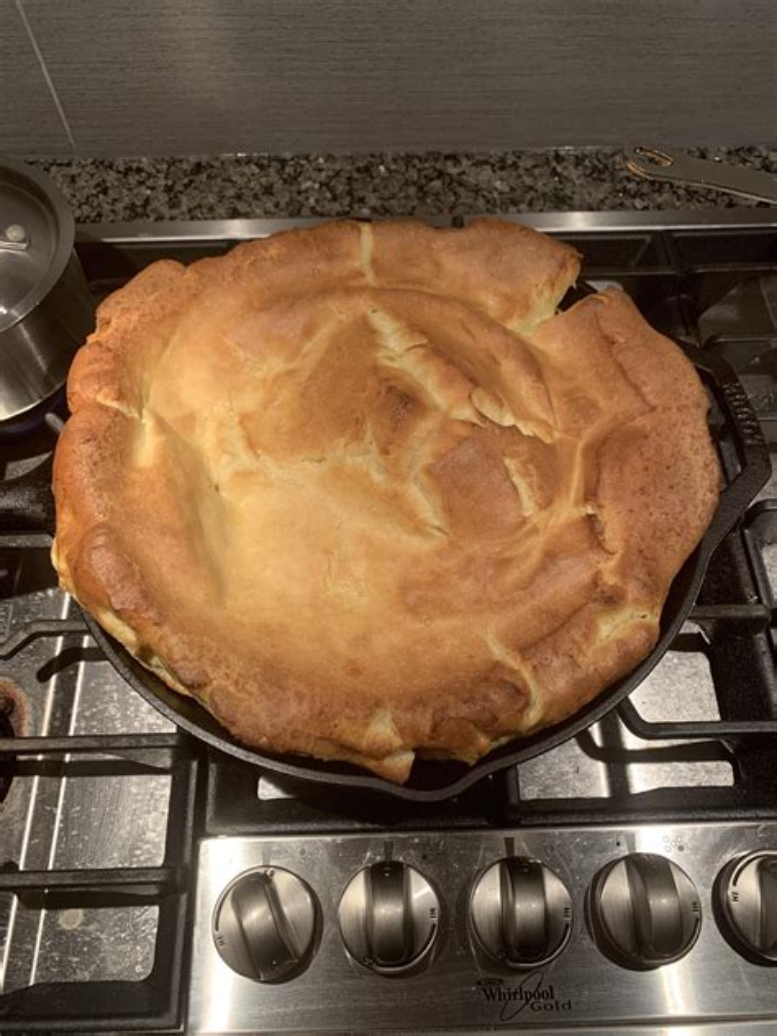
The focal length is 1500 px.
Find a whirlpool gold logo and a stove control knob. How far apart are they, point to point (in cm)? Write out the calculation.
Whirlpool gold logo: at (522, 997), depth ≈ 67.5 cm
Stove control knob: at (643, 912), depth ≈ 66.8 cm
Difference in the image plane ≈ 6.7 cm
Depth difference = 67.5 - 66.8 = 0.7 cm
Straight-line distance = √(difference in the image plane² + depth difference²) = √(6.7² + 0.7²) = 6.7 cm
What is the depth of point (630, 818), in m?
0.703
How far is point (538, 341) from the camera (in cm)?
73.4
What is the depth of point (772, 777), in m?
0.724
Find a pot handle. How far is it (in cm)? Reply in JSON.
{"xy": [741, 443], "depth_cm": 72.6}
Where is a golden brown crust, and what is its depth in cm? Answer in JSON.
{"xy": [379, 486], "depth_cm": 68.4}
